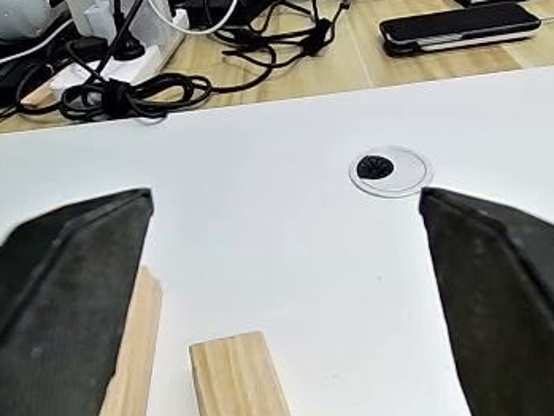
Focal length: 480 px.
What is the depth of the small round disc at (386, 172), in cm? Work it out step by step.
Real size ~ 5.8 cm
Edge pixels: (350, 172), (432, 172)
Size in pixels = 432 - 350 = 82 px
Depth = focal length * real size / size in pixels = 480 * 5.8 / 82 = 34.0 cm
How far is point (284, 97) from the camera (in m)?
0.476
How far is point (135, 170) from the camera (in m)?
0.388
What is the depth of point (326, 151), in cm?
37.8
